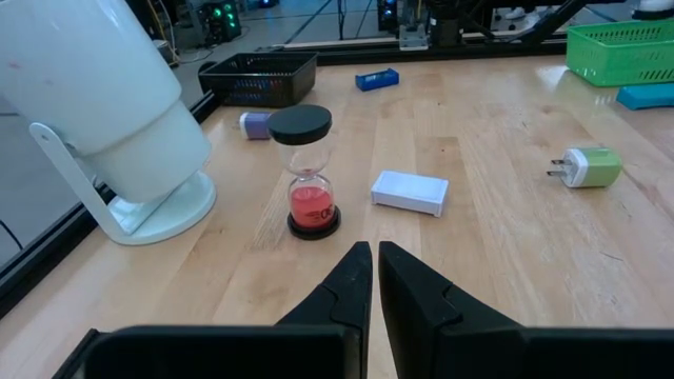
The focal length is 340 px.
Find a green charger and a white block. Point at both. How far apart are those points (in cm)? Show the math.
Green charger: at (588, 166), depth: about 27.9 cm
White block: at (410, 192), depth: about 29.0 cm
Difference in the image plane: about 14.7 cm
Depth difference = 29.0 - 27.9 = 1.1 cm
Total distance = sqrt(difference in the image plane^2 + depth difference^2) = sqrt(14.7^2 + 1.1^2) = 14.7 cm
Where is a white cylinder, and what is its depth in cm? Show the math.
Position in the image: (100, 100)
Edge pixels: (42, 150), (168, 65)
Apparent span = sqrt((168 - 42)^2 + (150 - 65)^2) = 152 px
Actual span: about 10.4 cm
Depth = focal length * actual span / apparent span = 340 * 10.4 / 152 = 23.3 cm
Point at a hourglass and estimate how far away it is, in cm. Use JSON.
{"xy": [305, 173], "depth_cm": 25.5}
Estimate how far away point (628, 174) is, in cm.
30.5
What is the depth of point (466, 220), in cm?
27.9
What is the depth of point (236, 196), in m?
0.338
